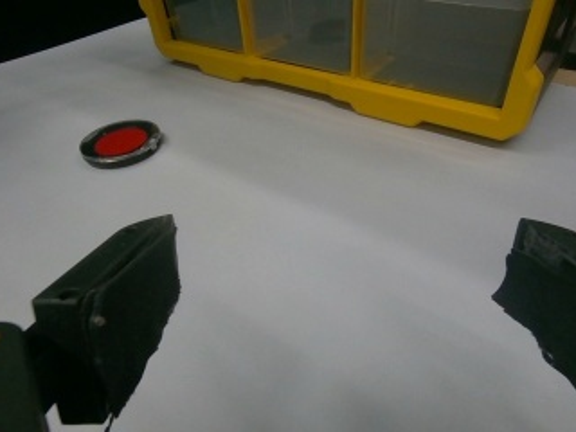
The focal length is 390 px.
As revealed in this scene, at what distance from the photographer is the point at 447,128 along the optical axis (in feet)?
0.984

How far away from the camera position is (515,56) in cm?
24.1

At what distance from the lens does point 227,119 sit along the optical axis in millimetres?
340

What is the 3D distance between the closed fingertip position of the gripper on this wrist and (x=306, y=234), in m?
0.113

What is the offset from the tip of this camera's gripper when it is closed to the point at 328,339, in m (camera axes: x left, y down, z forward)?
(-0.005, 0.048, 0.061)

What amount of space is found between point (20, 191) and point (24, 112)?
0.148m

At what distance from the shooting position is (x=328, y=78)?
33.3 centimetres

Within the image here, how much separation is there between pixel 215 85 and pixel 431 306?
315mm

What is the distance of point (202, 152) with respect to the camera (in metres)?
0.303

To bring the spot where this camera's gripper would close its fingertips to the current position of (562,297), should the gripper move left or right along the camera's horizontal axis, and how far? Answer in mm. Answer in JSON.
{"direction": "right", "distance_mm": 41}

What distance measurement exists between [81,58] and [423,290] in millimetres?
508

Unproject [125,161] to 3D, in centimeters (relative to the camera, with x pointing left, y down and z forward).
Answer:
(12.0, -4.1, 29.4)

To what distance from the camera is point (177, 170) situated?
0.287 m

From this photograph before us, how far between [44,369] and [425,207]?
0.694 ft

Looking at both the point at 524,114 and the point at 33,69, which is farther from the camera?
the point at 33,69

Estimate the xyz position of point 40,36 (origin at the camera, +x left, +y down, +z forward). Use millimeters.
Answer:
(412, -299, 663)

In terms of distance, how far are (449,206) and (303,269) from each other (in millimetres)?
99

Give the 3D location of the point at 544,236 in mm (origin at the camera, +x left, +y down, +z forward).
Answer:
(-53, 4, 78)

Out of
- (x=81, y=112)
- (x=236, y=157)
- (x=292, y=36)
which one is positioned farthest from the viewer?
(x=81, y=112)

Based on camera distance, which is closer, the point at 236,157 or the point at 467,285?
the point at 467,285

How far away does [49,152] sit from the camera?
1.057 ft

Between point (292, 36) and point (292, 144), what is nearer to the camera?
point (292, 144)

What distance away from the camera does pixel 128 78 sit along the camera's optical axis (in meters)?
0.434

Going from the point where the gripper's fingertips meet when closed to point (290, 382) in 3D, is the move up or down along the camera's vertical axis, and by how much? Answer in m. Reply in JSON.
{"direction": "down", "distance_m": 0.062}

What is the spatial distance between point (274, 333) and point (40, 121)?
326mm

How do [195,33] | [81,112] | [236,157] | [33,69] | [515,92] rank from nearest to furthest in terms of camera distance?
[515,92] < [236,157] < [81,112] < [195,33] < [33,69]

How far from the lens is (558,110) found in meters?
0.308
